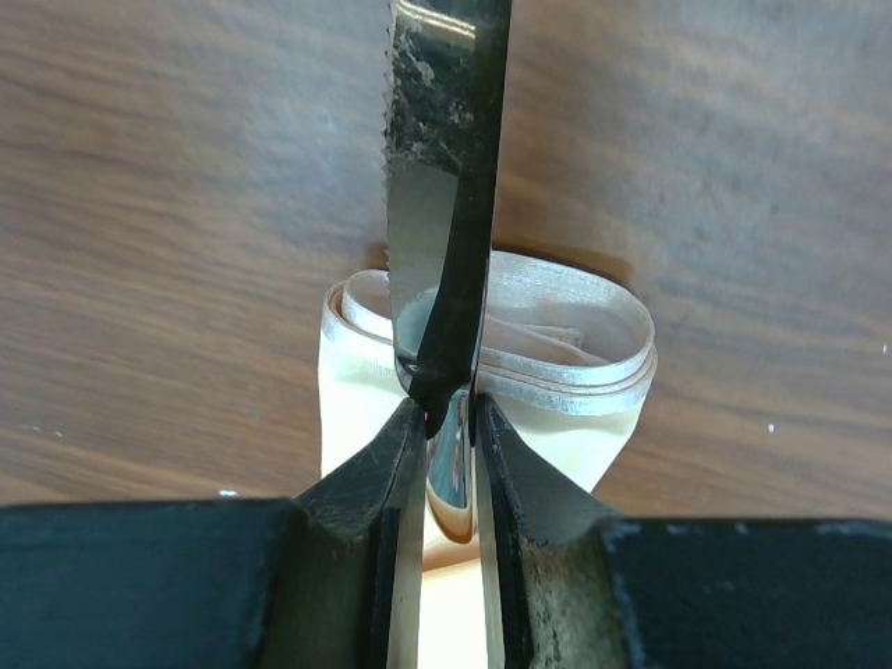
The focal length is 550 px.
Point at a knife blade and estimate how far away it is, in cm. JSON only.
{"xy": [450, 42], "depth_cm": 7.1}
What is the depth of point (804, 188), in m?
0.126
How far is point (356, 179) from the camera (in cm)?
14.1
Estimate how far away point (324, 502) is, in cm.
7.8
